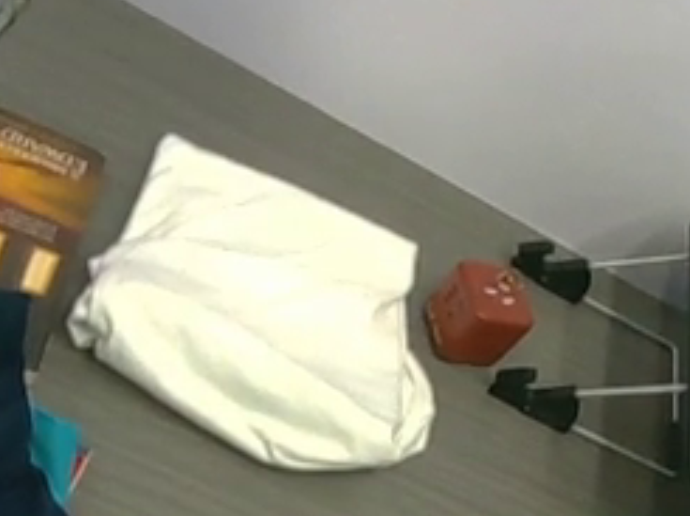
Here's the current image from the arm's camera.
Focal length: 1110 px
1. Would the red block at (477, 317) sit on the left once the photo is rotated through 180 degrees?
yes
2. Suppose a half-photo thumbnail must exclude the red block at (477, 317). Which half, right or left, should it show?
left
